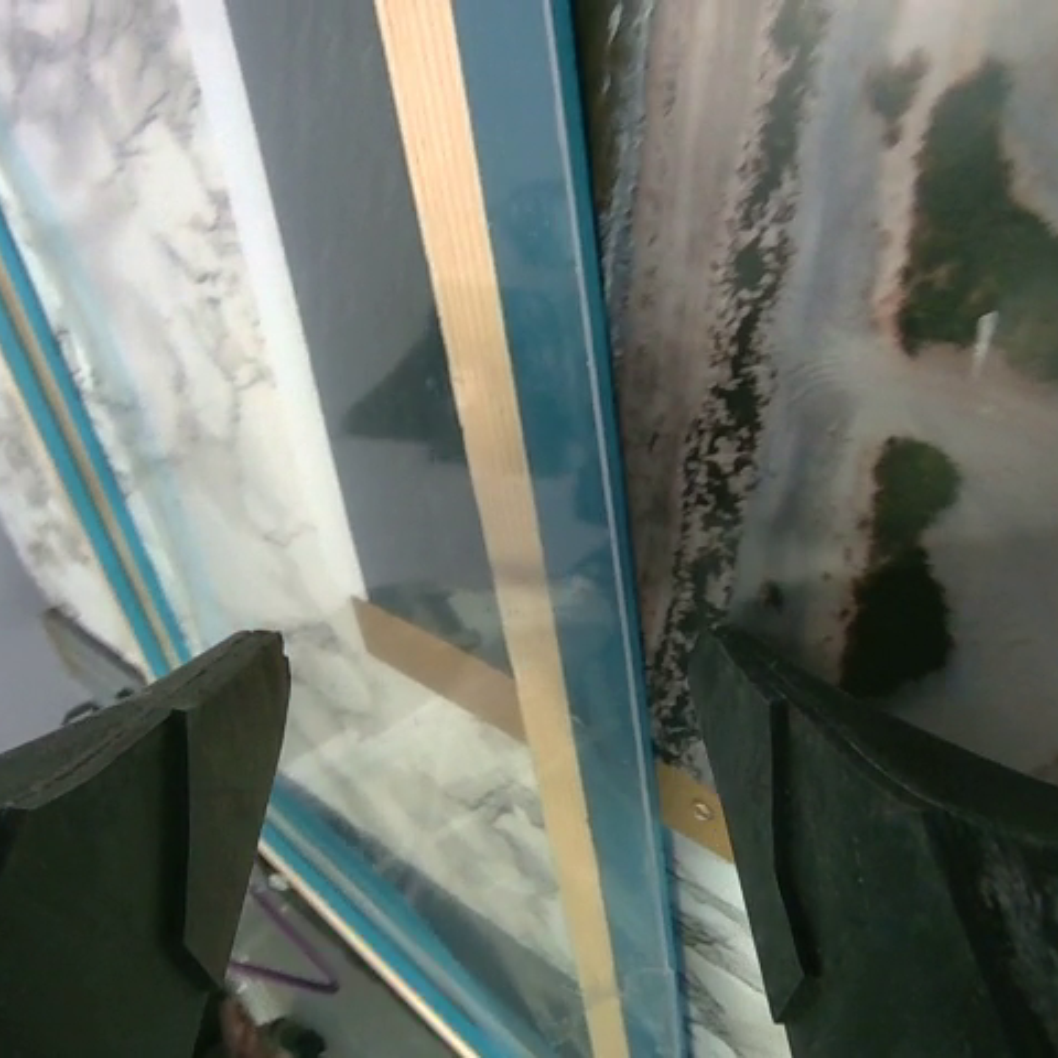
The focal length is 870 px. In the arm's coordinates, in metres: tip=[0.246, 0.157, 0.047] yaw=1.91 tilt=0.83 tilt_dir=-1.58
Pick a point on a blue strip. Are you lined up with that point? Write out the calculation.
Blue strip: pixel (45, 351)
Where the gripper would land if lowered straight down: (599, 577)
Offset right in the picture ≈ -0.306 m
Offset up in the picture ≈ -0.044 m (measured parallel to the ground, though from here the point appears above the landing spot)
Picture right, in the arm's axes = (cos(yaw), sin(yaw)) = (cos(1.91), sin(1.91)) = (-0.333, 0.943)
Picture up, in the arm's axes = (-sin(yaw), cos(yaw)) = (-0.943, -0.333)
Move = offset right · picture right + offset up · picture up = -0.306 · (-0.333, 0.943) + (-0.044) · (-0.943, -0.333) = (0.143, -0.274) m
Goal = tip + move = (0.246, 0.157) + (0.143, -0.274) = (0.389, -0.117) m
Length of the move = √(0.143² + (-0.274)²) = 0.309 m
Lined up (within 0.02 m)? 0.309 ≥ 0.02, so no
